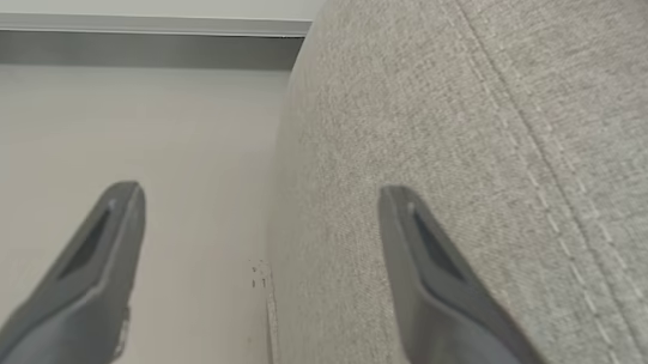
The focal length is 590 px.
1. Which would the camera see as farther away: the spot at pixel 407,211 or the spot at pixel 599,117? Tell me briefly.
The spot at pixel 599,117 is the farther one.
2. Are the camera and the spot at pixel 526,179 less than 0.08 meters apart? Return a boolean.
False
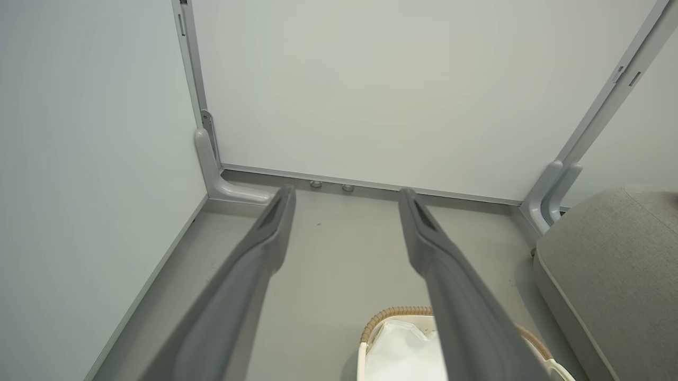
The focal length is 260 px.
3. Which would the camera see as farther away: the spot at pixel 556,63 or the spot at pixel 56,91? Tell me briefly.
The spot at pixel 556,63 is the farther one.
4. Are the camera and the spot at pixel 349,200 less than 0.4 meters apart? Return a boolean.
False
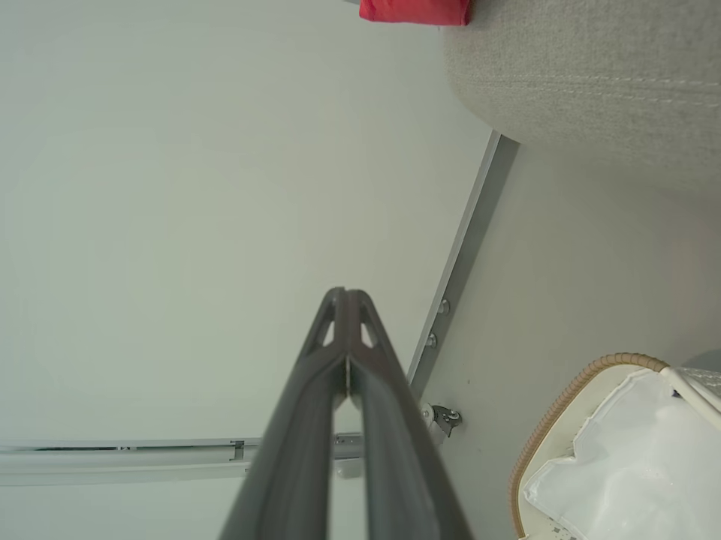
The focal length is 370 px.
5. Which would the camera see as farther away: the spot at pixel 117,310 or the spot at pixel 678,283? Tell me briefly.
The spot at pixel 117,310 is the farther one.
6. Are the camera and the spot at pixel 61,265 less than 1.1 meters apart? Return a boolean.
True
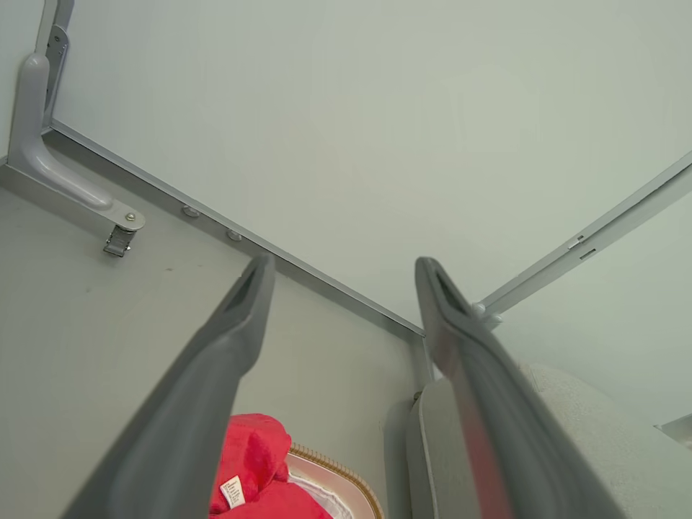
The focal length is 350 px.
7. Which would the camera see as farther away: the spot at pixel 411,211 or the spot at pixel 560,72? Tell me briefly.
The spot at pixel 411,211 is the farther one.
8. Are the camera and the spot at pixel 590,53 less than 0.3 meters apart? Return a boolean.
False
